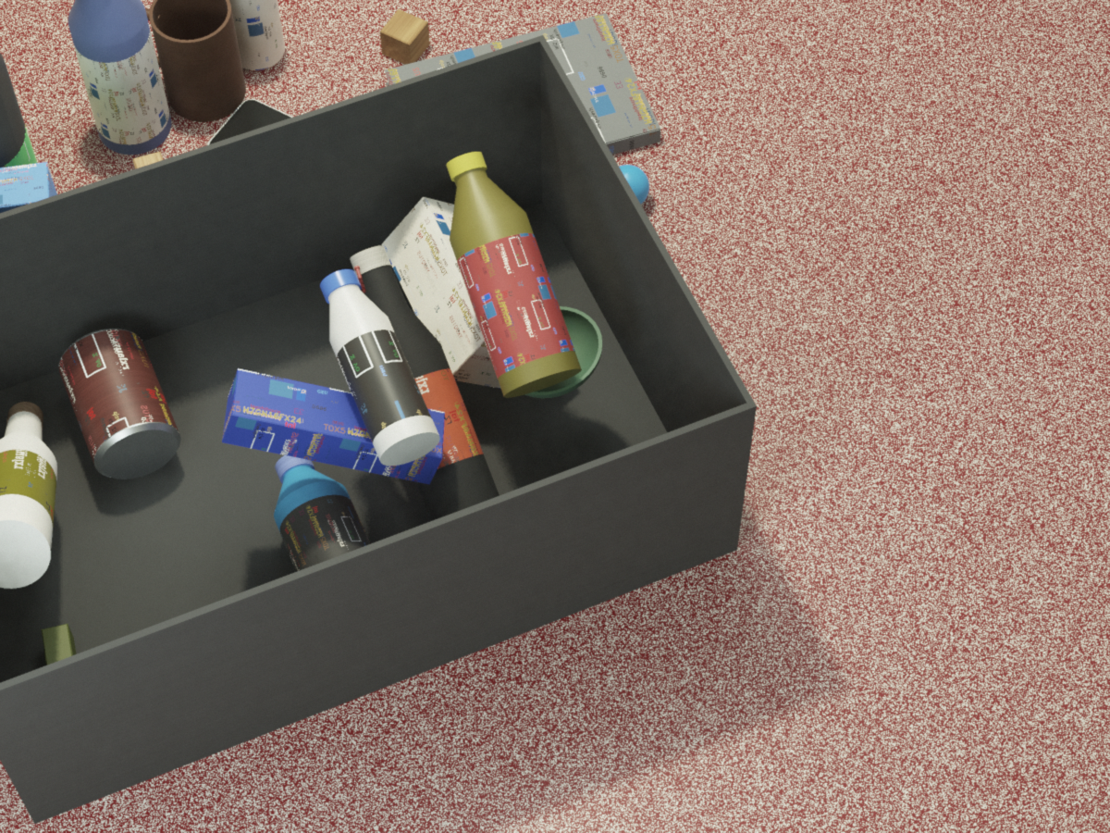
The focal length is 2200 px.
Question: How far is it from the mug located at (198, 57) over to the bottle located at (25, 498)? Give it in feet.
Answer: 1.6

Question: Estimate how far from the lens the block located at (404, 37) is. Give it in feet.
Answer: 6.8

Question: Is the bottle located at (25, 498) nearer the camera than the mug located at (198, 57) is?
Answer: yes

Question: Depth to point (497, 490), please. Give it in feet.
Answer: 5.9

